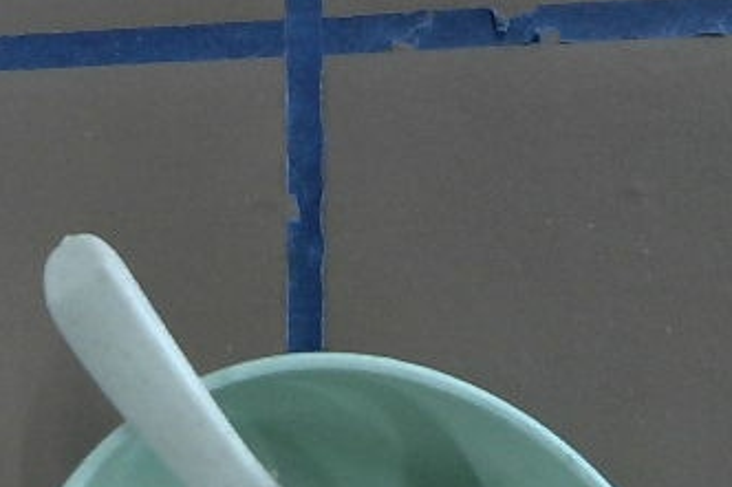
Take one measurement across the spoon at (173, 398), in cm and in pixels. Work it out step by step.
True span ≈ 1.7 cm
Endpoints: (134, 428), (199, 379)
Span in pixels = √((199 − 134)² + (428 − 379)²) = 81 px
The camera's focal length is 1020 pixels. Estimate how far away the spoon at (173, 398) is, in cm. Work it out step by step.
Distance = focal length × true span / span in pixels = 1020 × 1.7 / 81 = 21.4 cm
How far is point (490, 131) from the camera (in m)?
0.250
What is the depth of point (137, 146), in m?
0.269
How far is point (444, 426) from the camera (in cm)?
20.3
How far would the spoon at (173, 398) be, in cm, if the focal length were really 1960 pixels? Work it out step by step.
Distance = focal length × true span / span in pixels = 1960 × 1.7 / 81 = 41.1 cm
